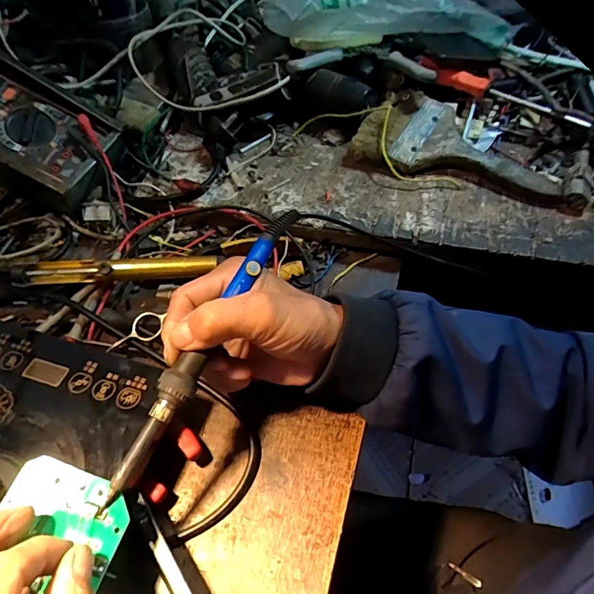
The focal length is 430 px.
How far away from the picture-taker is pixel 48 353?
32.4 centimetres

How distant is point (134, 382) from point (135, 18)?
526 millimetres

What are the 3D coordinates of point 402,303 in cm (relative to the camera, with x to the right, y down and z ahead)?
(7.5, 0.5, 30.7)

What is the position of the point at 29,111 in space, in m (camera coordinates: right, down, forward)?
(-0.274, -0.190, 0.444)

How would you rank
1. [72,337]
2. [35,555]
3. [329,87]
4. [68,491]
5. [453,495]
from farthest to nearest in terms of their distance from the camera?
1. [453,495]
2. [329,87]
3. [72,337]
4. [68,491]
5. [35,555]

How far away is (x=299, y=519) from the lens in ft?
0.95

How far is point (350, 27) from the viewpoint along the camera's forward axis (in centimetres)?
52.6

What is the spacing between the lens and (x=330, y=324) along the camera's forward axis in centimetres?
28.0

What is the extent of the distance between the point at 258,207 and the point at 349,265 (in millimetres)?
109

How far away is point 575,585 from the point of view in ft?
0.97

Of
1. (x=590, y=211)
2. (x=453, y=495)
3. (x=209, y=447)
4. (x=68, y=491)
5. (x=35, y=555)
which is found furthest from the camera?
(x=453, y=495)

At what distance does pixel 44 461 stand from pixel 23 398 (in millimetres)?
77

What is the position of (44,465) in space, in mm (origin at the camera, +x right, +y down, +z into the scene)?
(-145, 97, 244)

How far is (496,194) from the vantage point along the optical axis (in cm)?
43.4

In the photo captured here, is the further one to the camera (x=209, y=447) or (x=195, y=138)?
(x=195, y=138)

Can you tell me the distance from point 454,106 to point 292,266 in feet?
0.90

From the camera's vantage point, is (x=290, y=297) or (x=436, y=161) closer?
(x=290, y=297)

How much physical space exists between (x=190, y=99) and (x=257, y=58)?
11.2 centimetres

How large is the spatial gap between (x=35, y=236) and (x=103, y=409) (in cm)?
26.2

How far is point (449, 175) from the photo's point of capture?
45.1 cm

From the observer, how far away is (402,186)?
17.53 inches

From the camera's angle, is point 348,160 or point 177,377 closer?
point 177,377

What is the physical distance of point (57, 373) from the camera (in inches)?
12.37
